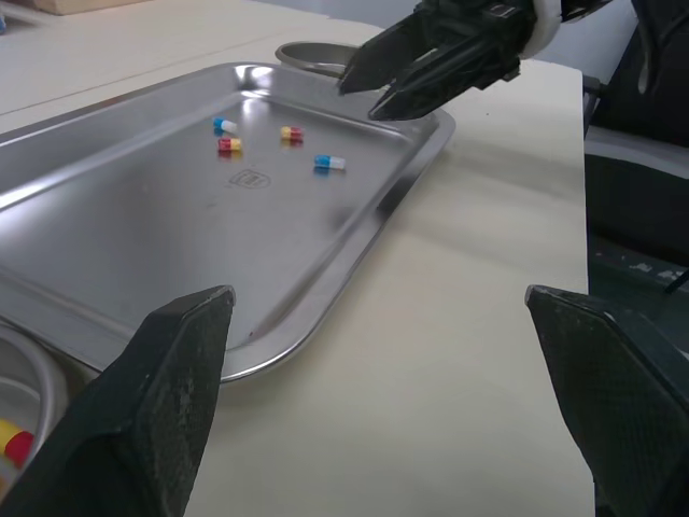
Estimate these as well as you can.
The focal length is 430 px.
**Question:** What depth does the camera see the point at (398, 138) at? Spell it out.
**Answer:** thirty-five centimetres

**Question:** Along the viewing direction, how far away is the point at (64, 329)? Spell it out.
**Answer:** thirteen centimetres

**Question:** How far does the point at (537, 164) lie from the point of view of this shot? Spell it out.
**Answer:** thirty-four centimetres

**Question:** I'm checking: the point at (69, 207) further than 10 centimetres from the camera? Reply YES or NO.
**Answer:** YES

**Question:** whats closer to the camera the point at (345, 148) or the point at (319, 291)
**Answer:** the point at (319, 291)

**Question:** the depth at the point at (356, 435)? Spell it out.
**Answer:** fourteen centimetres

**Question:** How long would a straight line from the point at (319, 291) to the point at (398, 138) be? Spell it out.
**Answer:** twenty-three centimetres

